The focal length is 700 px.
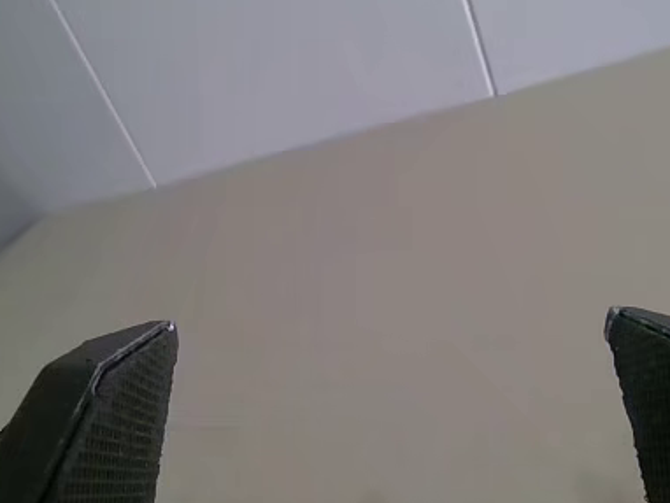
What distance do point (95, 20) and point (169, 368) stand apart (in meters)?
0.64

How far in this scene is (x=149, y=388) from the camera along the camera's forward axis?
9.0 cm

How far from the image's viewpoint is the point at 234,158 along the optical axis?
694 millimetres

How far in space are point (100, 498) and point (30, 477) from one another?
0.036 feet

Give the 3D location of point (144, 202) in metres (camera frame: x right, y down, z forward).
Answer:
(-0.202, -0.051, 0.738)

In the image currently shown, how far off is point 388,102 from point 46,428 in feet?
1.85

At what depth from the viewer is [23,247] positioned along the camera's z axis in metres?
0.80

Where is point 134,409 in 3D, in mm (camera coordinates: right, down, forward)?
(-24, 19, 83)

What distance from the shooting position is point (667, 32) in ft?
1.69

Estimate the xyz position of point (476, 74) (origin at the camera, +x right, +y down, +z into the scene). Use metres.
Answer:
(0.115, -0.143, 0.575)

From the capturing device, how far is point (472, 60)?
570 millimetres

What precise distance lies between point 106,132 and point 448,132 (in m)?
0.38

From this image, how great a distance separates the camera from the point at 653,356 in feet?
0.30

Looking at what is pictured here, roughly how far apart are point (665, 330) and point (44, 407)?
0.07 meters

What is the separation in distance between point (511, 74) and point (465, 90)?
3.8 cm

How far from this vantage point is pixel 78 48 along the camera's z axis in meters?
0.69

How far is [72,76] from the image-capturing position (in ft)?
2.32

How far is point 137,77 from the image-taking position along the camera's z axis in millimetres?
681
